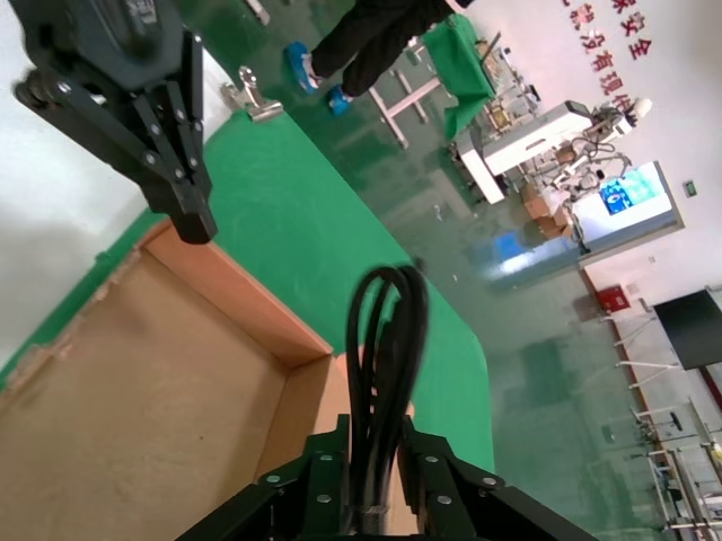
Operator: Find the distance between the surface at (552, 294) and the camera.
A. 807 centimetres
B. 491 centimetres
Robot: B
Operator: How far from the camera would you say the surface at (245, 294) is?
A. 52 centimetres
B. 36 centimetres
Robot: B
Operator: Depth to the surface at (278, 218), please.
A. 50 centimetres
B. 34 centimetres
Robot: A
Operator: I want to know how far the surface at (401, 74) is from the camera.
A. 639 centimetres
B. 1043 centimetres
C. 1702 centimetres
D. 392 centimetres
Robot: D
